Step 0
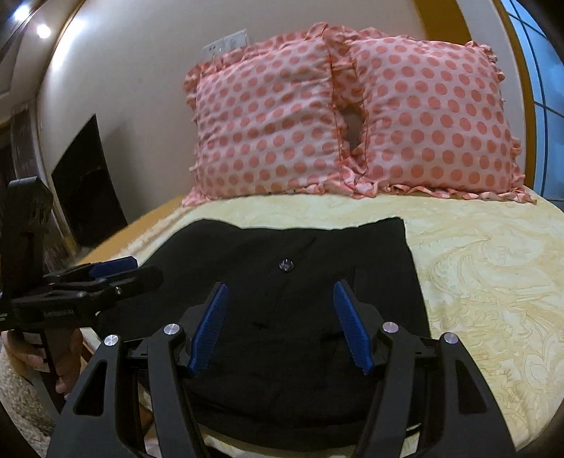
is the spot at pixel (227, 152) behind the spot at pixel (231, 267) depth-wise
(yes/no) yes
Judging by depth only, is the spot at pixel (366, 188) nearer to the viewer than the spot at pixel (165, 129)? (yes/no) yes
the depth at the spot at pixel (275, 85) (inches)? 17.9 inches
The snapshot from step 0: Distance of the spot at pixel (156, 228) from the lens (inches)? 19.9 inches
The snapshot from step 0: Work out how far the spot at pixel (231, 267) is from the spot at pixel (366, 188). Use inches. 12.1 inches
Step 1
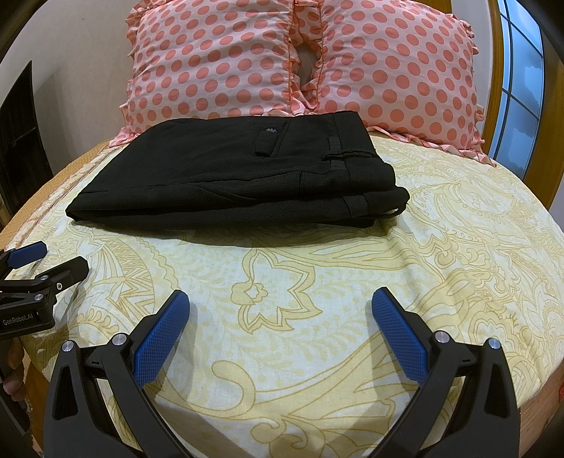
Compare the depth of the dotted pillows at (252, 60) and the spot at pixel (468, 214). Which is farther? the dotted pillows at (252, 60)
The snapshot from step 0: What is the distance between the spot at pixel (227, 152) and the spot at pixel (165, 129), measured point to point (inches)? 16.7 inches
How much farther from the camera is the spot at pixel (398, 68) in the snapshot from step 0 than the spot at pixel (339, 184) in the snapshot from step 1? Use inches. 6.9 inches
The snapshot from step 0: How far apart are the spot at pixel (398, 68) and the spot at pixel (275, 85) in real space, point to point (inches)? 11.6 inches
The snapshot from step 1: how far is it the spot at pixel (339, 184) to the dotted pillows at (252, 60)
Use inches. 15.0 inches
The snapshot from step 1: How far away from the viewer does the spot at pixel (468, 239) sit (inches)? 5.6 inches
